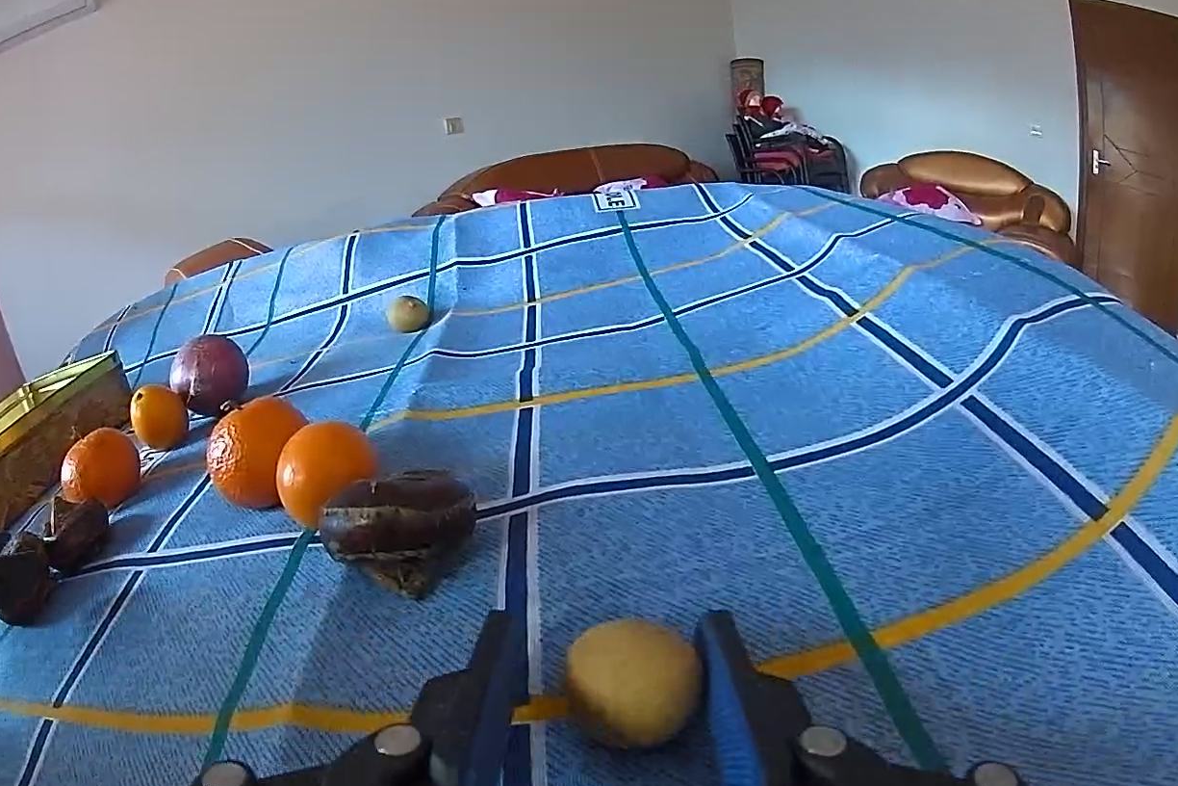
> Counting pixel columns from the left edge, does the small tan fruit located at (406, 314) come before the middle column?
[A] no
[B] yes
[B]
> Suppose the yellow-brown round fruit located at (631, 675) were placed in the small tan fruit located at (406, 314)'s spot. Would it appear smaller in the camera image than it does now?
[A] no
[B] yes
[B]
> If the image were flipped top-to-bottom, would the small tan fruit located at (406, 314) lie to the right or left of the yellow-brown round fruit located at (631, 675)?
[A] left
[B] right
[A]
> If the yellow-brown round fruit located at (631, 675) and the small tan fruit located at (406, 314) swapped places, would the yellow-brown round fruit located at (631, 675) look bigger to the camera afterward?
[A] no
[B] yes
[A]
